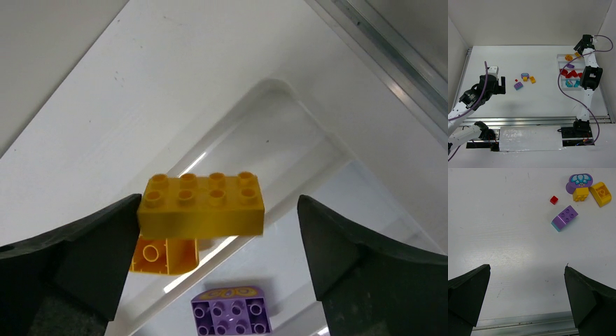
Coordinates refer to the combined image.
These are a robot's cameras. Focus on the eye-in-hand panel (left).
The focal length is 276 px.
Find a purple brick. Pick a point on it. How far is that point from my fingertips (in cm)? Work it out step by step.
Where the fingertips would meet: pixel (219, 201), depth ≈ 14.9 cm
Purple brick: pixel (231, 311), depth ≈ 21.7 cm
Ahead = object depth - fingertip depth = 21.7 - 14.9 = 6.8 cm
Right of the fingertips ≈ 0.7 cm
Down from the fingertips ≈ 9.7 cm
Distance = √(ahead² + right² + down²) = √(6.8² + 0.7² + 9.7²) = 11.9 cm
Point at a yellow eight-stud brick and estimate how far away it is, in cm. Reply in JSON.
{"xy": [203, 203], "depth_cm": 13.7}
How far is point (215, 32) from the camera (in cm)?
22.6
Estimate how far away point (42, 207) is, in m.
0.282
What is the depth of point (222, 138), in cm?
23.1
